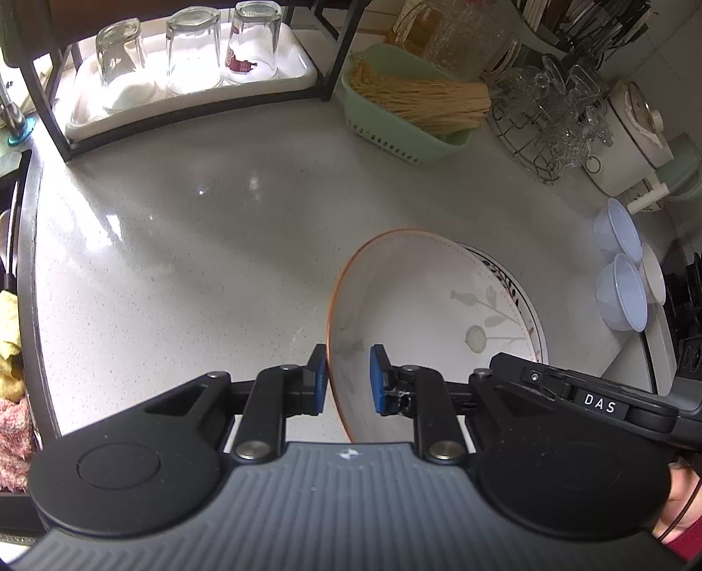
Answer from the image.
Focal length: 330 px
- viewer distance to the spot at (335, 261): 26.8 centimetres
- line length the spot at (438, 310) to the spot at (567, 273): 28.9 centimetres
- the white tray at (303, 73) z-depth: 30.6 centimetres
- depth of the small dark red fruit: not in view
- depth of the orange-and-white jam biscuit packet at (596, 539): no orange-and-white jam biscuit packet in view
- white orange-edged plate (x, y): (420, 307)
